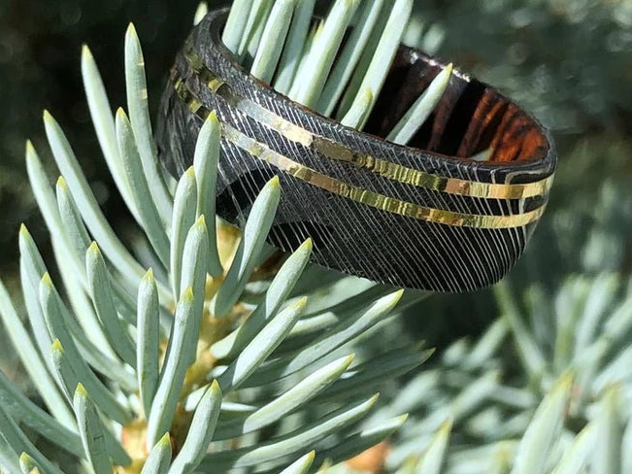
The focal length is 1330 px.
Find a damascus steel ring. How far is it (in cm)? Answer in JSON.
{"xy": [369, 172], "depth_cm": 6.9}
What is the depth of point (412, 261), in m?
0.072
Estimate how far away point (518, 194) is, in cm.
7.3
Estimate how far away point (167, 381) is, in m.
0.062
